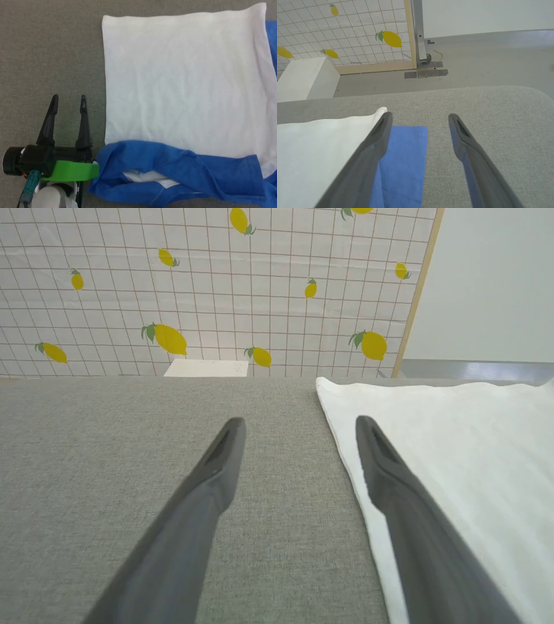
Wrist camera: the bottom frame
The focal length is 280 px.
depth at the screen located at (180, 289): 28.9 inches.
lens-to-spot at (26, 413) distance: 11.3 inches.
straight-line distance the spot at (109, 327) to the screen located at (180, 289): 9.4 inches.
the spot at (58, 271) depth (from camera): 27.6 inches.
